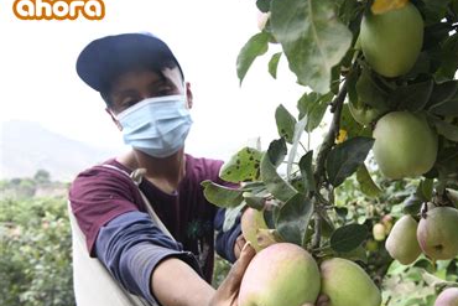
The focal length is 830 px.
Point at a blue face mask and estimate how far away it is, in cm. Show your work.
Location: (156, 125)
Edge pixels: (123, 131), (191, 118)
Span in the image = sqrt((191 - 123)^2 + (131 - 118)^2) = 69 px
Actual span: about 13.3 cm
Distance from the camera = focal length * actual span / span in the image = 830 * 13.3 / 69 = 160.0 cm
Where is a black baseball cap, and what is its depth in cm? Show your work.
Location: (120, 57)
Edge pixels: (76, 68), (167, 46)
Span in the image = sqrt((167 - 76)^2 + (68 - 46)^2) = 94 px
Actual span: about 16.9 cm
Distance from the camera = focal length * actual span / span in the image = 830 * 16.9 / 94 = 149.2 cm
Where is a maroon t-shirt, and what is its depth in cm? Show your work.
Location: (170, 208)
Edge pixels: (69, 192), (214, 214)
Span in the image = sqrt((214 - 69)^2 + (214 - 192)^2) = 147 px
Actual span: about 26.5 cm
Distance from the camera = focal length * actual span / span in the image = 830 * 26.5 / 147 = 149.6 cm
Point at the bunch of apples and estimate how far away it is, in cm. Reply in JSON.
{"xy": [446, 244], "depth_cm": 101.2}
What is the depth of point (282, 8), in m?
0.812
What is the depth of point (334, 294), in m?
0.879
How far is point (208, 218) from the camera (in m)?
1.579
